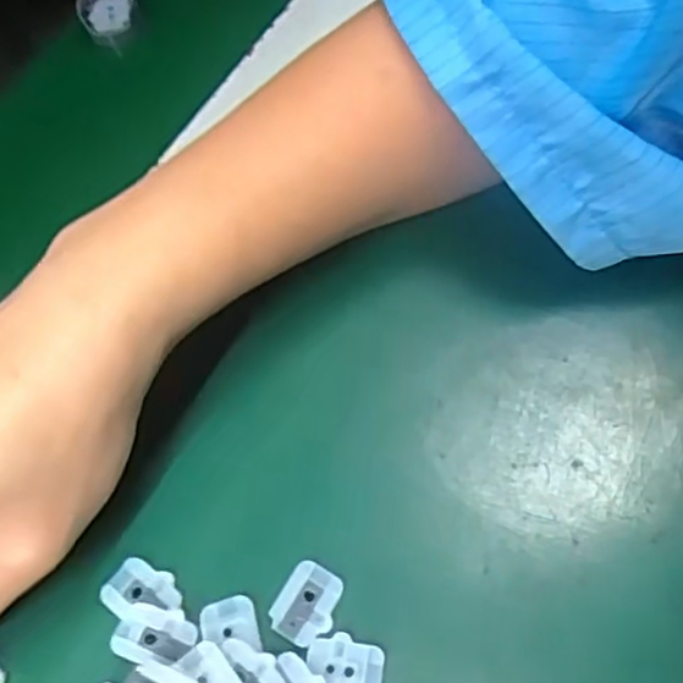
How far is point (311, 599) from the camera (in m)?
0.22
